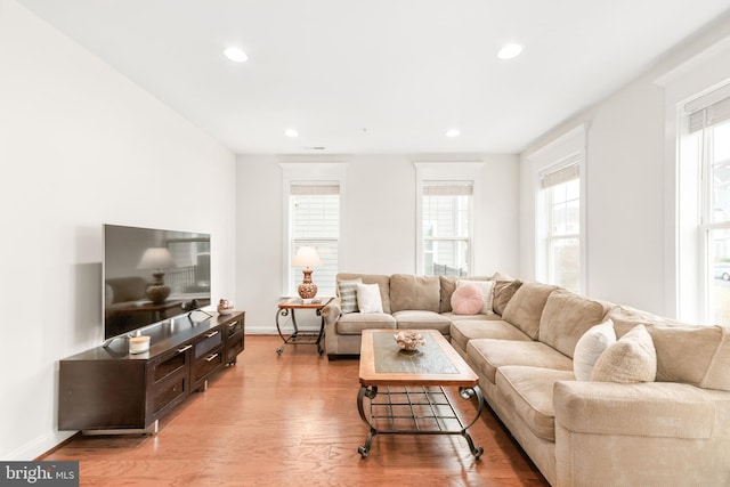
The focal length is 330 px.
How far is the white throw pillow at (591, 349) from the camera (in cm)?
186.8
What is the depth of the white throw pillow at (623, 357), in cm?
166.0
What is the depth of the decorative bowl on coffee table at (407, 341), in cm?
248.6
